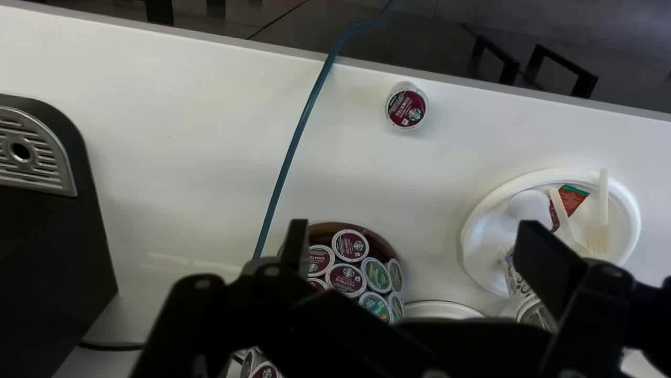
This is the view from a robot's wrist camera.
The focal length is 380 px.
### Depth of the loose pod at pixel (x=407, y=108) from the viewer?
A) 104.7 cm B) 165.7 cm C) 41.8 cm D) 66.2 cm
C) 41.8 cm

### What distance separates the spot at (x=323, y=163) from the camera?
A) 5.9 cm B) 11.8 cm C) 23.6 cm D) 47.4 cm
D) 47.4 cm

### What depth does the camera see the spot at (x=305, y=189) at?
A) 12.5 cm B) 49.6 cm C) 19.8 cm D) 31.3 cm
B) 49.6 cm

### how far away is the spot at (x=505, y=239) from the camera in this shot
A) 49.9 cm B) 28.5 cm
A) 49.9 cm

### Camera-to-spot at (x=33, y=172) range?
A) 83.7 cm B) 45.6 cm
B) 45.6 cm

